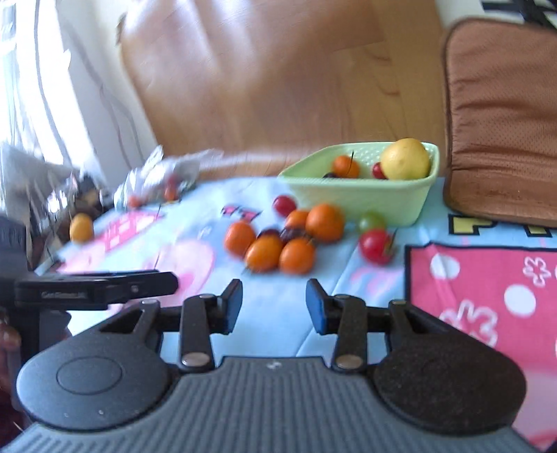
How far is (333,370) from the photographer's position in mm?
53

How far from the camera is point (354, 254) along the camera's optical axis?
21.9 cm

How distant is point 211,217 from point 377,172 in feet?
0.817

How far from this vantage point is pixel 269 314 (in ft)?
0.619

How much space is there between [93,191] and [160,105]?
360 millimetres

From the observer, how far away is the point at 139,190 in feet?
1.749

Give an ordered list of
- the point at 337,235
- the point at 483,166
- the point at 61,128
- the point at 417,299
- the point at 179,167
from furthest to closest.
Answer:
1. the point at 61,128
2. the point at 179,167
3. the point at 483,166
4. the point at 337,235
5. the point at 417,299

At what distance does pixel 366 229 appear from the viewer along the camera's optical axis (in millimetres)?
218

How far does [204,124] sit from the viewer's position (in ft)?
1.849

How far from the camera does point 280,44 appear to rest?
34.6 cm

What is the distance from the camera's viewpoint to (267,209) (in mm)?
350

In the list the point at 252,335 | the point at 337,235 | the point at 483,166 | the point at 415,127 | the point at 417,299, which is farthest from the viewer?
the point at 415,127

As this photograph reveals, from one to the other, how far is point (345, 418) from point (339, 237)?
8.35 inches

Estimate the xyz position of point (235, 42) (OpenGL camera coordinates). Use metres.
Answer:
(-0.068, 0.330, -0.383)

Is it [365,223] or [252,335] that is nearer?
[252,335]

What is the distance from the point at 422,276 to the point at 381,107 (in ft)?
0.933

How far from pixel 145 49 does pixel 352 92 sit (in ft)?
1.750

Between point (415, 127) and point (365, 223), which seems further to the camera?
point (415, 127)

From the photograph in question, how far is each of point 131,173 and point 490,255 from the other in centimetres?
67.2

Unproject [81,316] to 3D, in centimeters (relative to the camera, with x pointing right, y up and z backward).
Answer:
(-23.8, -11.5, -24.2)

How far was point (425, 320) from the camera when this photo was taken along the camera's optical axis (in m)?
0.072

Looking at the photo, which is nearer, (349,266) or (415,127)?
(349,266)

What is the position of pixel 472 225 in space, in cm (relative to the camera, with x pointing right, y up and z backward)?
(19.1, -0.2, -19.6)
